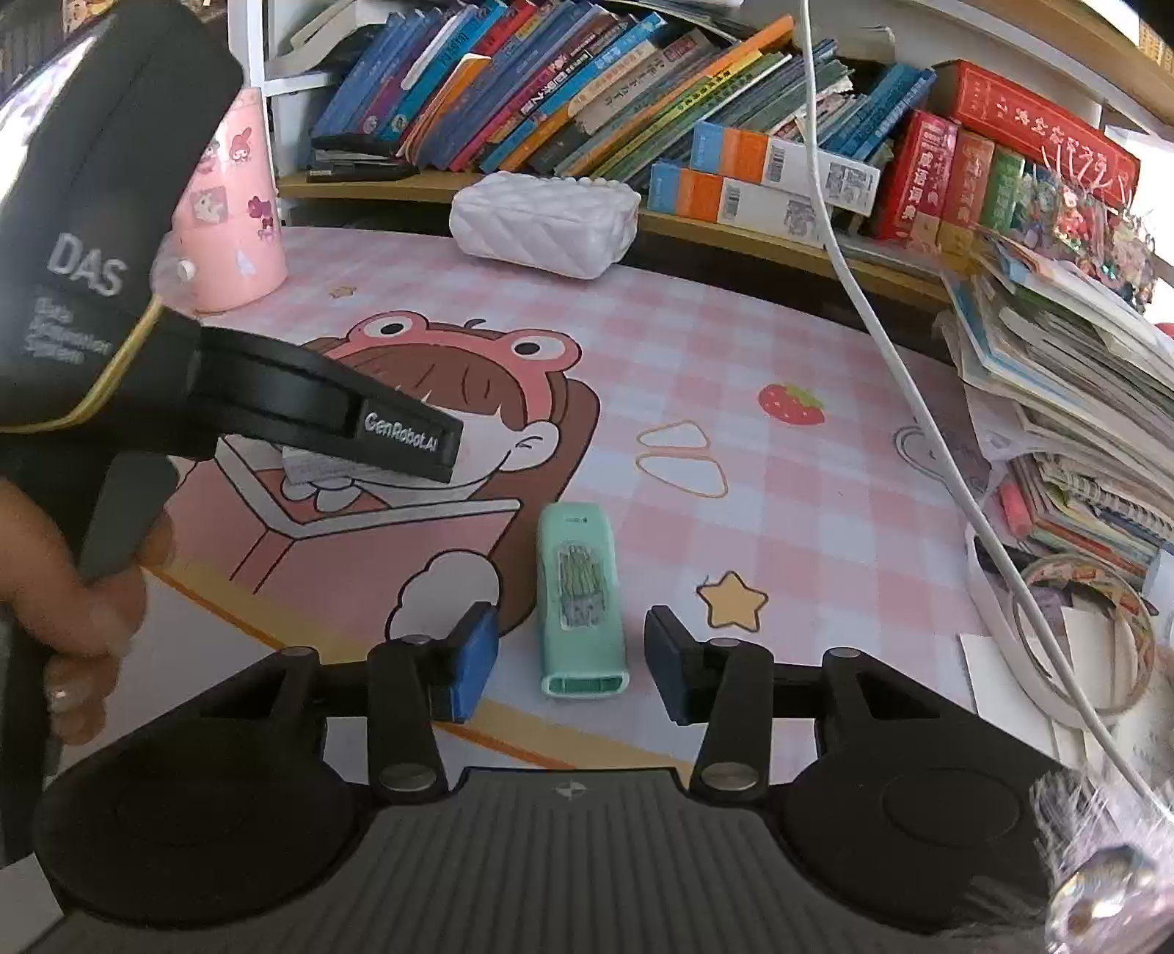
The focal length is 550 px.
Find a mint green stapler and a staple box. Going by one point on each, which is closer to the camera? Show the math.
Mint green stapler: pixel (581, 598), depth ~ 13.7 cm
Staple box: pixel (315, 470), depth ~ 20.6 cm
Comparison: 13.7 < 20.6
Answer: mint green stapler
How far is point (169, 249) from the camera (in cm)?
45.9
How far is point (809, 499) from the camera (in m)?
0.22
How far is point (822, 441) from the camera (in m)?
0.25
